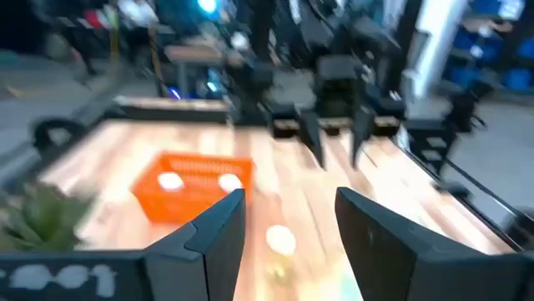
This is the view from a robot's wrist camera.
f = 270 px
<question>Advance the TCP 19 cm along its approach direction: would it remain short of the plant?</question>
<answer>No.</answer>
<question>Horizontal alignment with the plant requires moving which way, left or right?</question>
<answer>Left, that's it.</answer>
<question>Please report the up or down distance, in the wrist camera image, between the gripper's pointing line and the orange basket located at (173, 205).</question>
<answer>Target offset 12.7 cm down.</answer>
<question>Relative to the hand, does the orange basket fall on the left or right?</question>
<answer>left</answer>
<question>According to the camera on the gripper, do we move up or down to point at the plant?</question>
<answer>Go down to aim at the plant.</answer>
